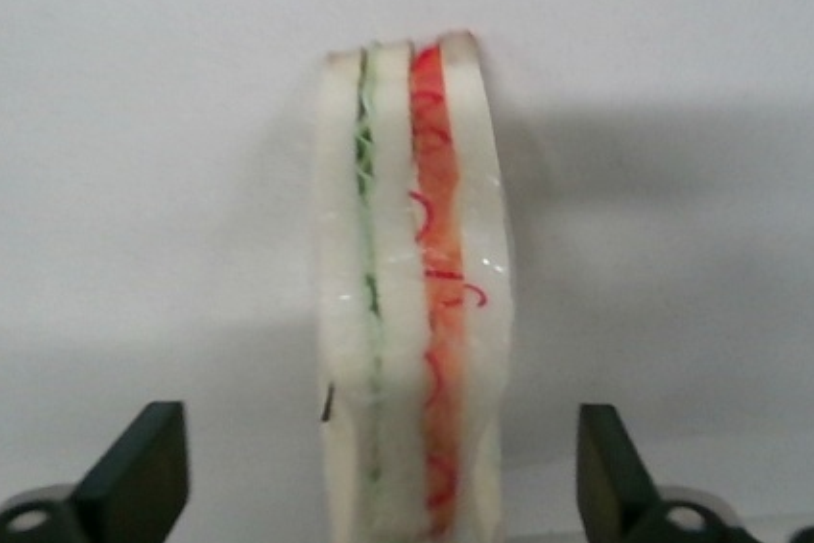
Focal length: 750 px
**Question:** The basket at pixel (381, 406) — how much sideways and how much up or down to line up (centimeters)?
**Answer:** no basket in this image

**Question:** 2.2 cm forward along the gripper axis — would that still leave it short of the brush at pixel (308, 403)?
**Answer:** not found

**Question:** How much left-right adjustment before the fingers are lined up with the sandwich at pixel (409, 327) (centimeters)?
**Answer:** right: 0.5 cm

